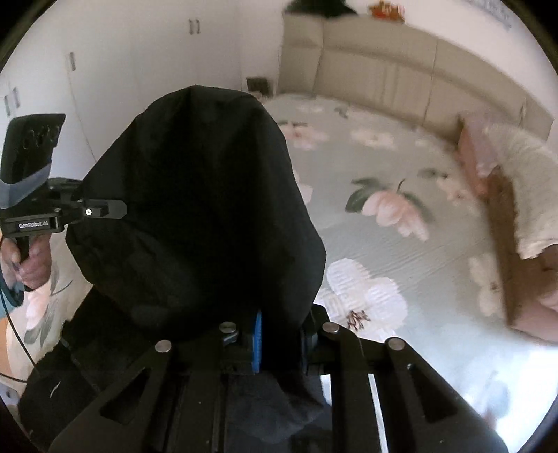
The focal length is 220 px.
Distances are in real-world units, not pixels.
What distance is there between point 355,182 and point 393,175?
6.16 inches

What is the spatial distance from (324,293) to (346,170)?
1.265 feet

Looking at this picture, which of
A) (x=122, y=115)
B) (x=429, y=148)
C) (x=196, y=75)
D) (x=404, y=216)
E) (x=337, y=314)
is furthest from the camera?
(x=196, y=75)

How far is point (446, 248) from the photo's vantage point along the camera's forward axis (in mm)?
388

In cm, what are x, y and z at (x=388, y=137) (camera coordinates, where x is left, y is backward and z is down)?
(-47.7, -77.7, -40.9)

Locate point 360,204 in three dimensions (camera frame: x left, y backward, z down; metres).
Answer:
(-0.193, -0.480, -0.065)

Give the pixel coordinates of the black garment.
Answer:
(195, 209)

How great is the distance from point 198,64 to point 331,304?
5.648 ft

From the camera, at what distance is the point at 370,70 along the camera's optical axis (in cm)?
87.8

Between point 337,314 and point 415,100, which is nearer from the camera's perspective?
point 337,314

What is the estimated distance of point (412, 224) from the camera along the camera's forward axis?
1.432ft

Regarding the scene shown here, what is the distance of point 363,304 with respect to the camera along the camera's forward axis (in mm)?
317

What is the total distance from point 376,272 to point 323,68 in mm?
1259

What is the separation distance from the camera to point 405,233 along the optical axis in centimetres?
41.8

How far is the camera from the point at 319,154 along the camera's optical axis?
636 millimetres

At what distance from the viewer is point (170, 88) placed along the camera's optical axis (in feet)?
3.56

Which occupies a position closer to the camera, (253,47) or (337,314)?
(337,314)

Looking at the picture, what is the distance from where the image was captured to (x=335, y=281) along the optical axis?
348 mm
